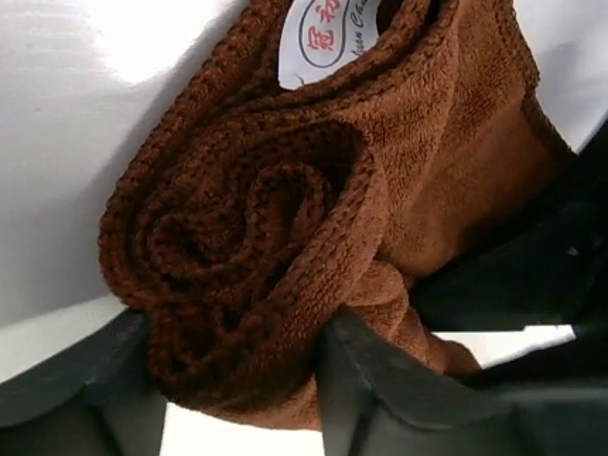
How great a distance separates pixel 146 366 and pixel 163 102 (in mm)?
59

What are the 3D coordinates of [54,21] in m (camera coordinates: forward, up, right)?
(0.098, 0.038, -0.046)

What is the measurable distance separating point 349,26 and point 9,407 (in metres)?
0.104

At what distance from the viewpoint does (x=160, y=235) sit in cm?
12.5

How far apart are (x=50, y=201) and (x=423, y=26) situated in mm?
94

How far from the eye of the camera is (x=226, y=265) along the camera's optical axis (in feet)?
0.411

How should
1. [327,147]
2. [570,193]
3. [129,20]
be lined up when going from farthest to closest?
[570,193], [327,147], [129,20]

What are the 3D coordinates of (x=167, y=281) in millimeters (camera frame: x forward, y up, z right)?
(126, -12, -32)

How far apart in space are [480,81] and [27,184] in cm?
12.6

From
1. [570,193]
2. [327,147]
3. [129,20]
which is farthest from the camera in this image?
[570,193]

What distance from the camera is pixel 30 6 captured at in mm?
94

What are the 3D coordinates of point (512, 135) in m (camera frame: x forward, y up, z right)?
(0.184, 0.030, 0.067)

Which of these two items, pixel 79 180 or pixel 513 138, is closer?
pixel 79 180

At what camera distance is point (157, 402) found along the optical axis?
13.7 cm

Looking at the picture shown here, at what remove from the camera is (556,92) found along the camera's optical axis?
8.81 inches

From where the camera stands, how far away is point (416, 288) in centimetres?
19.7

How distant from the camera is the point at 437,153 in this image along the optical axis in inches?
6.61

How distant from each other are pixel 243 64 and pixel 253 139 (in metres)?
0.017

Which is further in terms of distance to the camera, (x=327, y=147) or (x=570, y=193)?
(x=570, y=193)

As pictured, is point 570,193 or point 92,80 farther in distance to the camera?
point 570,193

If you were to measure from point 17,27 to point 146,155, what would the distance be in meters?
0.037

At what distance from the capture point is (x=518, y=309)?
0.189 meters

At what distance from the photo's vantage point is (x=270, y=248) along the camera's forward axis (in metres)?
0.128
